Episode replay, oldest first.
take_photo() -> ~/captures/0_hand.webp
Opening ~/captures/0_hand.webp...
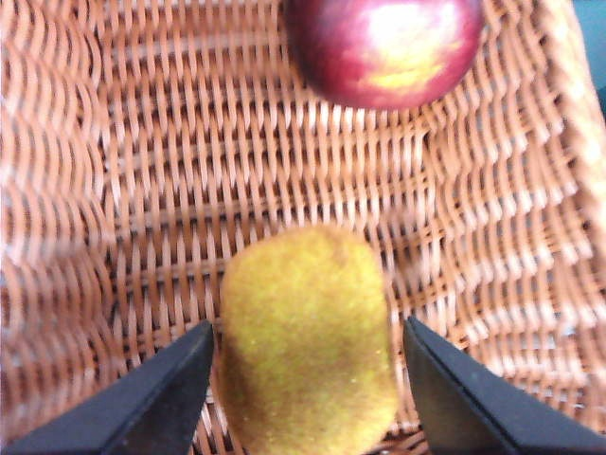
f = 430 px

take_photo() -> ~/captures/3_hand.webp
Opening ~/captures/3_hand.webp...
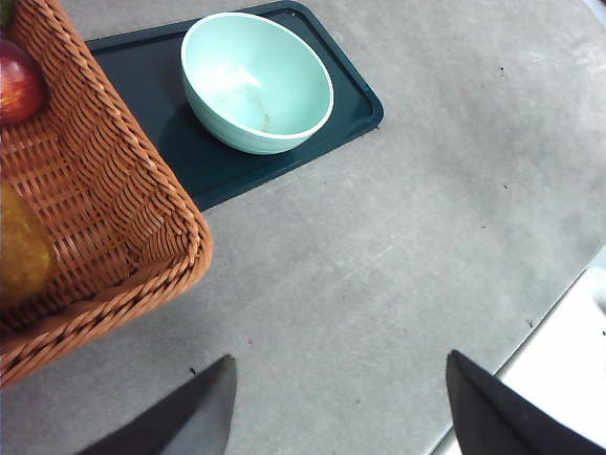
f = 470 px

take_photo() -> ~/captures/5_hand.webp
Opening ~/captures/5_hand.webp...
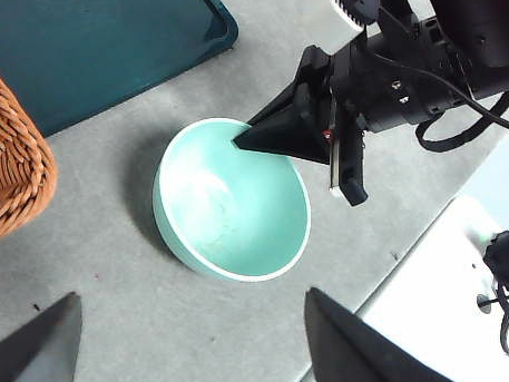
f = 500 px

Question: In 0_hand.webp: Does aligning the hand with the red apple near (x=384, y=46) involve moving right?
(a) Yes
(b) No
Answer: (a) Yes

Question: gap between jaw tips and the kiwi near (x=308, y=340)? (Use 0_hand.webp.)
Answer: 0.009 meters.

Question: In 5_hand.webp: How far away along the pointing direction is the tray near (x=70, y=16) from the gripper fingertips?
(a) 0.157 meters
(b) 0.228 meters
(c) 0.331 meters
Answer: (c) 0.331 meters

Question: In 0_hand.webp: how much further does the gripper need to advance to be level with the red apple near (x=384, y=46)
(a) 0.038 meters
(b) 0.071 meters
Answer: (a) 0.038 meters

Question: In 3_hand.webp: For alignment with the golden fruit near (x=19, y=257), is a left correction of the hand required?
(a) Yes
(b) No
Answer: (a) Yes

